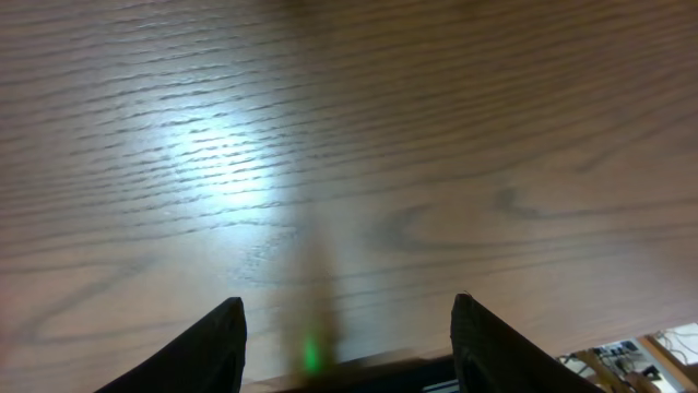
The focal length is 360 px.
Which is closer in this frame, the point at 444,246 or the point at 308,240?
the point at 308,240

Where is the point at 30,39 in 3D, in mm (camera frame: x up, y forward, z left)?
(57, 126, 116)

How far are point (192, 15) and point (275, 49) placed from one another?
0.033 meters

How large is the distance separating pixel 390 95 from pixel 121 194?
138 mm

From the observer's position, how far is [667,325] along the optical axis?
402 mm

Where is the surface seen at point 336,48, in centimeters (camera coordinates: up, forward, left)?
(6.3, 14.9, 0.5)

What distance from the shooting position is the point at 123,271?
0.200 metres

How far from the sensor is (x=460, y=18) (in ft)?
0.498

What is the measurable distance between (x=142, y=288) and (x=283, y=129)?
0.443ft

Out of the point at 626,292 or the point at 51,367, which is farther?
the point at 626,292

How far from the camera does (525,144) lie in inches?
7.92

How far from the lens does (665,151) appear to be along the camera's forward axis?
0.227 metres

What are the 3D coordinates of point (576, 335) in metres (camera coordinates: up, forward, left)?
(-0.146, 0.370, -0.238)

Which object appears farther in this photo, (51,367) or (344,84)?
(51,367)

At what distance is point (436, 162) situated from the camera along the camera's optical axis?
0.644ft

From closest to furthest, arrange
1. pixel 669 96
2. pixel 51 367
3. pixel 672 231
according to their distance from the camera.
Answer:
pixel 669 96, pixel 51 367, pixel 672 231

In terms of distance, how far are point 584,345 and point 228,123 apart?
438mm

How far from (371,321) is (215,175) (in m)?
0.173

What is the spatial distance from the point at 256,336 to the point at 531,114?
234 mm

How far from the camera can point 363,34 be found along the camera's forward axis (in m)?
0.148

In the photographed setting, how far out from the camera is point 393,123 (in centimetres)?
17.7

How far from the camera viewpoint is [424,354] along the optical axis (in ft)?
1.077

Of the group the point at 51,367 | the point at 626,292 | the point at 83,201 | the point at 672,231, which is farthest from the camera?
the point at 626,292
